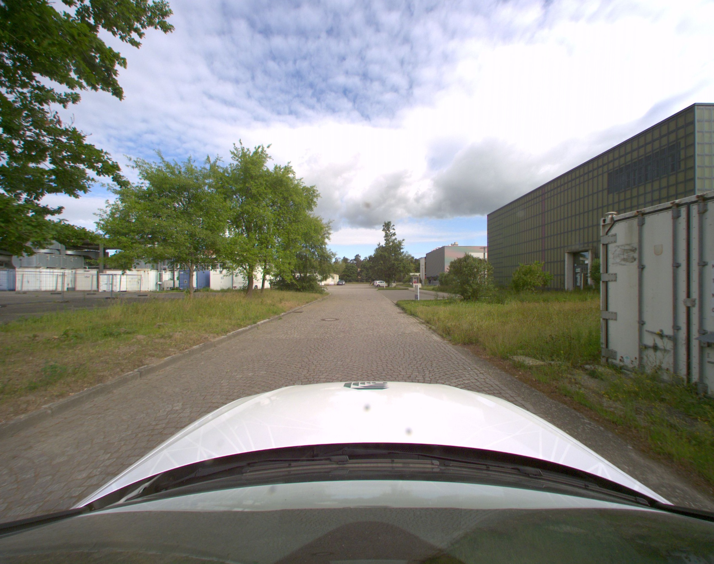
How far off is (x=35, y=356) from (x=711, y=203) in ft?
33.7

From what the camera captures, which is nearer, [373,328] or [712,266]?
[712,266]

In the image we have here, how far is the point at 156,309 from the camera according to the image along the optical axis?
373 inches

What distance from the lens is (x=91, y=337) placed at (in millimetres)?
5974

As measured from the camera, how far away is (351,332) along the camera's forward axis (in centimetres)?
814

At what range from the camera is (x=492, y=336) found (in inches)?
226

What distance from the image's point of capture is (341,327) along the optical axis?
9044mm

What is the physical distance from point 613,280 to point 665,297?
0.83 m

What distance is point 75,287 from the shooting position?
36.7 metres

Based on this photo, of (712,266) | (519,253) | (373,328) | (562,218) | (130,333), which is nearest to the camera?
(712,266)

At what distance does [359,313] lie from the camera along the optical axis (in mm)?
13279

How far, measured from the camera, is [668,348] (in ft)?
11.8

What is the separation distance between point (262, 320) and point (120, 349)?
511 cm

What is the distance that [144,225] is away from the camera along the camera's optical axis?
11917mm

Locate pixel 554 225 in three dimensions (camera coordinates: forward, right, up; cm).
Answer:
(2383, 1718, 487)

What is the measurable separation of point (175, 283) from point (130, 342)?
39660 millimetres

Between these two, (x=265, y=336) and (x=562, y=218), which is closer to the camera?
(x=265, y=336)

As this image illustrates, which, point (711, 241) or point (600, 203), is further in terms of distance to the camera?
point (600, 203)

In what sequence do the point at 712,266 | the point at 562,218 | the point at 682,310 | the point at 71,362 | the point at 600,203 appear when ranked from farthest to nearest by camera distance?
1. the point at 562,218
2. the point at 600,203
3. the point at 71,362
4. the point at 682,310
5. the point at 712,266

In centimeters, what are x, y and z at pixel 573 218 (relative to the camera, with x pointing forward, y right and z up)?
(2165, 1717, 495)

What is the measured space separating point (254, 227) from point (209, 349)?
15340 mm

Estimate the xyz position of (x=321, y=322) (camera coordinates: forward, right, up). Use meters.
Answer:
(10.41, -1.60, -1.62)

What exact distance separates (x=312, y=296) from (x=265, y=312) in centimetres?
1082
